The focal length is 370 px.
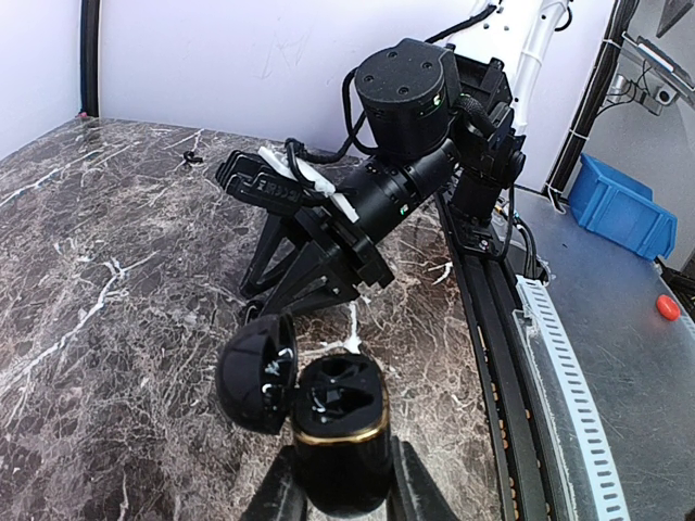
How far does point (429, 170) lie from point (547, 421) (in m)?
0.228

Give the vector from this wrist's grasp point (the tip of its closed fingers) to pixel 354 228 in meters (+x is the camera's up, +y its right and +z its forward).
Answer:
(0.077, 0.008, 0.156)

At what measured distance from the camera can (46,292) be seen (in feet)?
0.850

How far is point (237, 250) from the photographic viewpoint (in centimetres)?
36.2

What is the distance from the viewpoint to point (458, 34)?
27.9 centimetres

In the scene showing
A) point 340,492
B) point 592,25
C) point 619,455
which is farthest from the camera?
point 592,25

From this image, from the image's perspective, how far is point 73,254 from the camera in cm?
30.3

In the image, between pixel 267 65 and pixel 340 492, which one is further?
pixel 267 65

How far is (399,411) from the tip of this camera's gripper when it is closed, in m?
0.175

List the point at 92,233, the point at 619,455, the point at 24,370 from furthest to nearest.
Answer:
the point at 92,233 > the point at 619,455 > the point at 24,370

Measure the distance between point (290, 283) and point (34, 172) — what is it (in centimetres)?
45.8

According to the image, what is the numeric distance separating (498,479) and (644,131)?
980 millimetres

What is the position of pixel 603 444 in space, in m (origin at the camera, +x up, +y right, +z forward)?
(-0.159, 0.232, 0.241)

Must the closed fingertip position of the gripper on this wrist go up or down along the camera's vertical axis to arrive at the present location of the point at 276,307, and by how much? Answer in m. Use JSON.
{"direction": "up", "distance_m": 0.021}

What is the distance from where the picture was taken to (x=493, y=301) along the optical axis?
38.1 cm

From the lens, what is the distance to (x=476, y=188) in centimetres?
47.2

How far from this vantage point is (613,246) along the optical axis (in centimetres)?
58.3

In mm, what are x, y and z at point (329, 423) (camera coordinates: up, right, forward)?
(-33, -2, 70)

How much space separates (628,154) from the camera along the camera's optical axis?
2.434 feet

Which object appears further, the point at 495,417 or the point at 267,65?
the point at 267,65

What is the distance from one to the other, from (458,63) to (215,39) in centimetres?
50.9

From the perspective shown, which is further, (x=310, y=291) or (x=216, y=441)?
(x=310, y=291)

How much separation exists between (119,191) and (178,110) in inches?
13.74

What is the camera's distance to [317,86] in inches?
24.50

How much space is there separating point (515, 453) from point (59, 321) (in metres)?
0.373

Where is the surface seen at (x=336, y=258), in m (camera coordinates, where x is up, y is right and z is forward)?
(0.002, -0.002, 0.253)

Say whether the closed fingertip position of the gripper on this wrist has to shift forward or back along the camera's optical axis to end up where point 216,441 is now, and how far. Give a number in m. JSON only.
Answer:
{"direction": "forward", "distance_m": 0.115}
